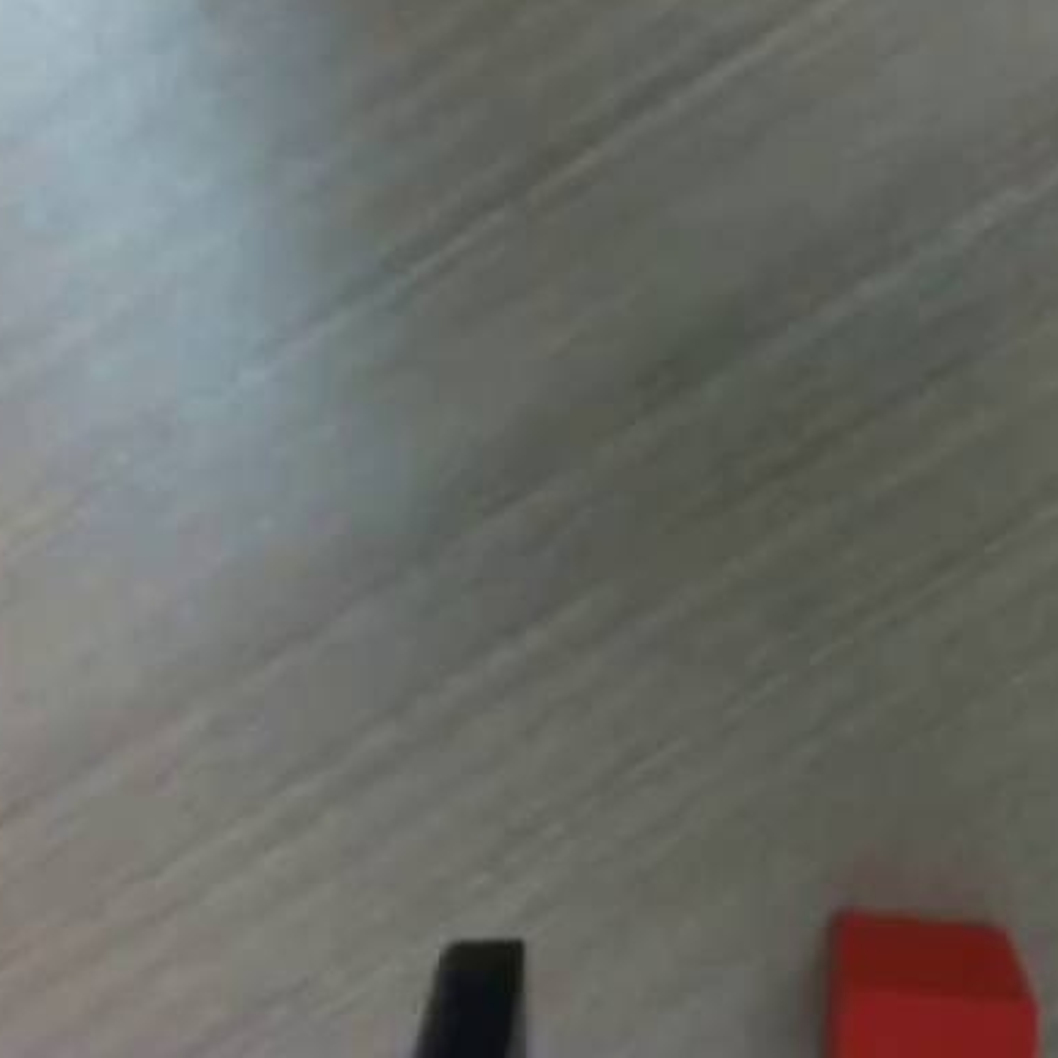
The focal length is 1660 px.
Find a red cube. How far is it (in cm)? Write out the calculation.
Location: (920, 988)
Opposite edges: (833, 984), (1026, 984)
Size in the image = 1026 - 833 = 193 px
Actual size ≈ 2.6 cm
Distance from the camera = focal length × actual size / size in the image = 1660 × 2.6 / 193 = 22.4 cm
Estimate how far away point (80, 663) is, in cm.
24.8
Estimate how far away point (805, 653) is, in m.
0.241
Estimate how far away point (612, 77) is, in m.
0.236
